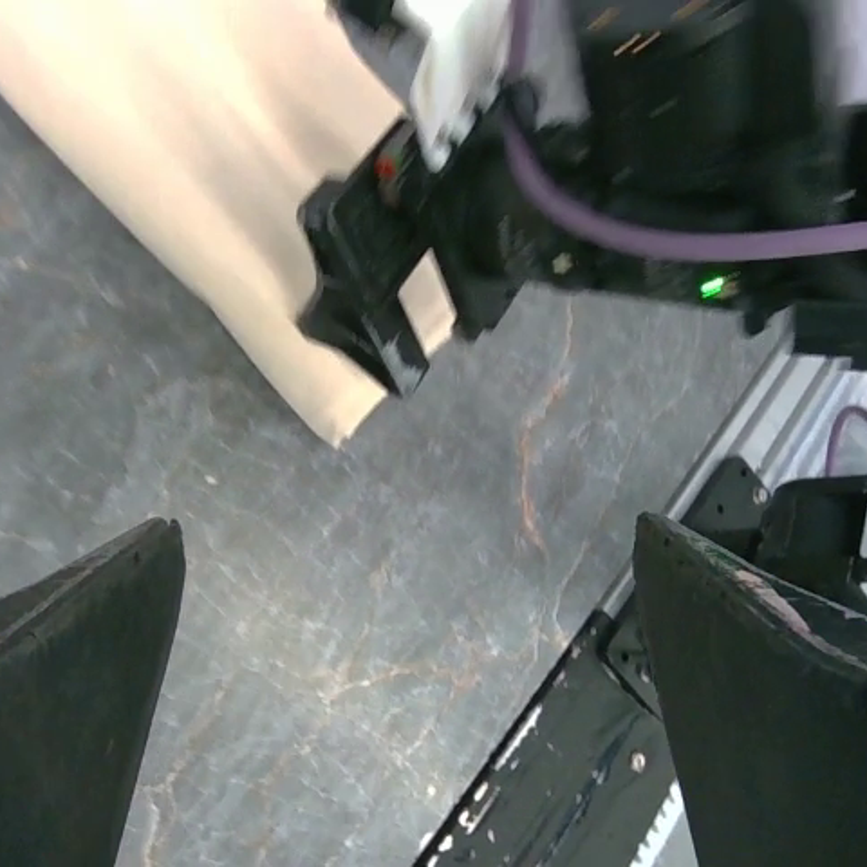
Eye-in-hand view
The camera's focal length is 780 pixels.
the beige cloth at 203,100 offset left or right	left: 10.7 centimetres
